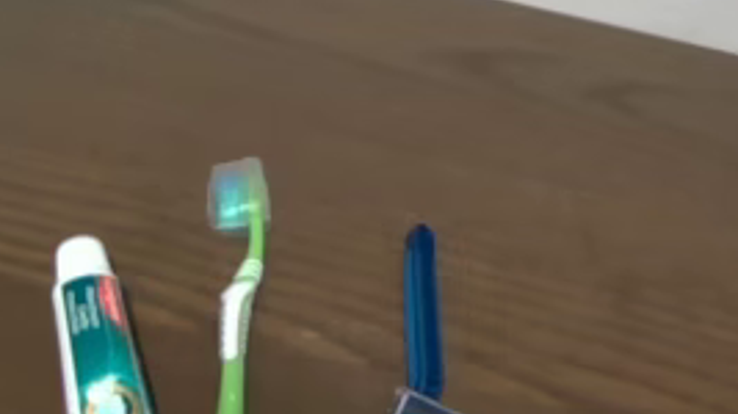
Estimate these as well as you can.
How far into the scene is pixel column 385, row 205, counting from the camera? around 406 mm
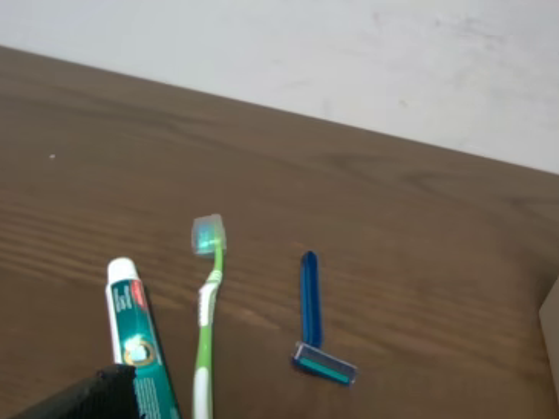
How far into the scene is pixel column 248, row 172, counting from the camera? around 490 mm
